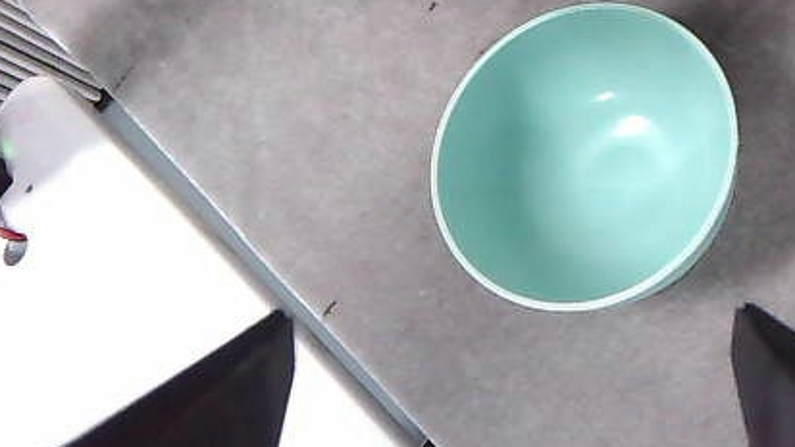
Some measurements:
Input: Tell me the along-axis distance from the gripper's tips to the teal bowl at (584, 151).
Output: Around 0.240 metres forward.
Input: sideways move needed to align with the teal bowl?
Output: About 0.031 metres to the right, I think.
